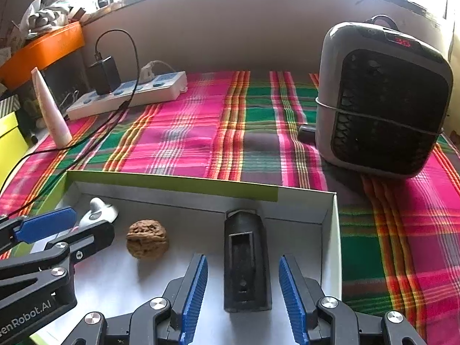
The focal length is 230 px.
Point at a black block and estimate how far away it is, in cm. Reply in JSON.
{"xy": [247, 262], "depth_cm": 12.4}
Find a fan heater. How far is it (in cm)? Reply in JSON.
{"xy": [384, 100], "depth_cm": 12.9}
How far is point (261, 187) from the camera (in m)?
0.143
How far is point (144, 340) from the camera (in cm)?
5.8
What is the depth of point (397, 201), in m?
0.169
